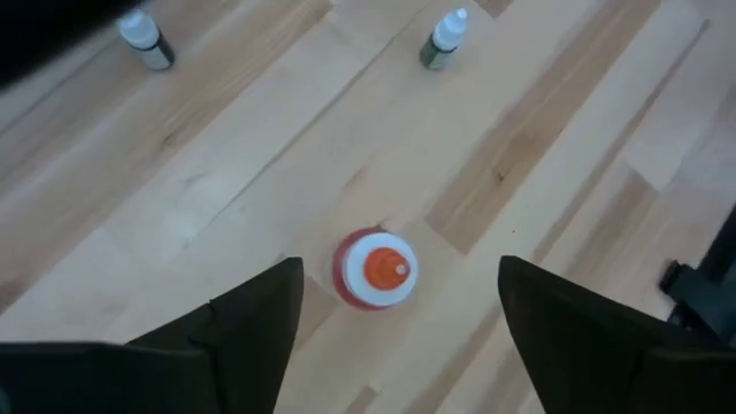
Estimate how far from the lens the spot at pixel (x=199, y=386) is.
Roughly 0.055 m
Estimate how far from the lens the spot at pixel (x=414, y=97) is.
Roughly 0.255 m
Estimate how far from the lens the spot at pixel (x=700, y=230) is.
Roughly 0.277 m
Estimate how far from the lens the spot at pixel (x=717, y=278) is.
Roughly 0.270 m
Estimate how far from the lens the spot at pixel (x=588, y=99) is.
Roughly 0.278 m
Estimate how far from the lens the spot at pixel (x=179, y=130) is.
Roughly 0.226 m
